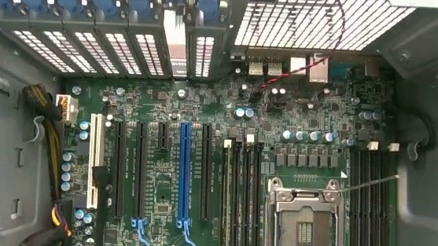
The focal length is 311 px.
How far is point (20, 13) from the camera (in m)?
0.19
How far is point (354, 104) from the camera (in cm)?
30.4
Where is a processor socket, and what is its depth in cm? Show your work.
Position in the image: (304, 232)
Endpoints: (264, 232), (344, 232)
Size in the image = 344 − 264 = 80 px
Physical size ≈ 7.7 cm
Depth = focal length × physical size ÷ size in the image = 311 × 7.7 ÷ 80 = 29.9 cm
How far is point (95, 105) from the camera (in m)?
0.29
